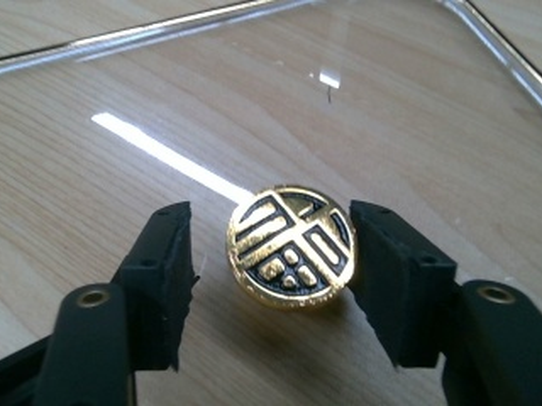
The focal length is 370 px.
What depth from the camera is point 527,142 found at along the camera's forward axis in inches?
5.92

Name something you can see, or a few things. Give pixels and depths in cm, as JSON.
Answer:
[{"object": "lid", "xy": [136, 110], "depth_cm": 14.4}]

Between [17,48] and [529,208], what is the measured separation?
0.714ft

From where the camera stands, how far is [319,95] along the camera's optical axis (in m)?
0.154

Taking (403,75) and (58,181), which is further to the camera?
(403,75)

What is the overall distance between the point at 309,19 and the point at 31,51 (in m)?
0.128

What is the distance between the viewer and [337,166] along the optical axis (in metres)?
0.139

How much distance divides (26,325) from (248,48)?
138 millimetres

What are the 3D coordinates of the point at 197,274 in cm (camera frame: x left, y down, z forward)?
(2.3, 2.3, 11.5)

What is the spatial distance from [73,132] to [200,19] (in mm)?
81

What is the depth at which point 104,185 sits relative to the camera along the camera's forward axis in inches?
5.02

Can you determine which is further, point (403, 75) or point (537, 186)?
point (403, 75)

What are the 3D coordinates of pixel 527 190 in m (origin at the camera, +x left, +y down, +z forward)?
(-0.092, -0.005, 0.140)

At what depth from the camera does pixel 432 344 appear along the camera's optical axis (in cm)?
7.4

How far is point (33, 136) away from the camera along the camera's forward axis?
0.442 feet

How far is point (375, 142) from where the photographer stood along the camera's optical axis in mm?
145

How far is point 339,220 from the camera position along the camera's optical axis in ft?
0.290
